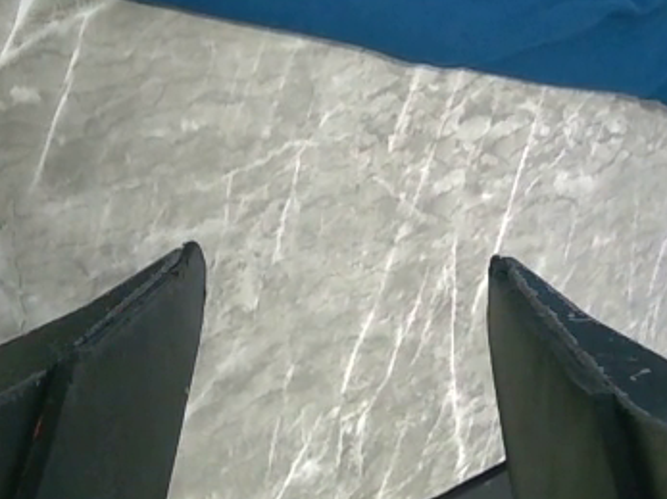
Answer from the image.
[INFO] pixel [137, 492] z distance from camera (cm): 11.6
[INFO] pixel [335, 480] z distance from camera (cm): 37.2
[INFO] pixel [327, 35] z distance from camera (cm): 30.2
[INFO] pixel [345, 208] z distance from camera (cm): 33.8
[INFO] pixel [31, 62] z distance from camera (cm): 23.5
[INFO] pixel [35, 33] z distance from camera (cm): 23.3
